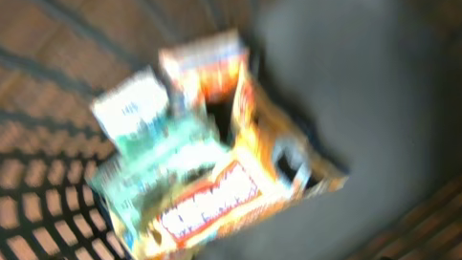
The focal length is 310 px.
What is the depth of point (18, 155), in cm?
22.5
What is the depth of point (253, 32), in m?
0.312
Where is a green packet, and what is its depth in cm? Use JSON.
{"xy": [134, 181], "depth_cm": 28.7}
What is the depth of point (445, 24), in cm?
26.4
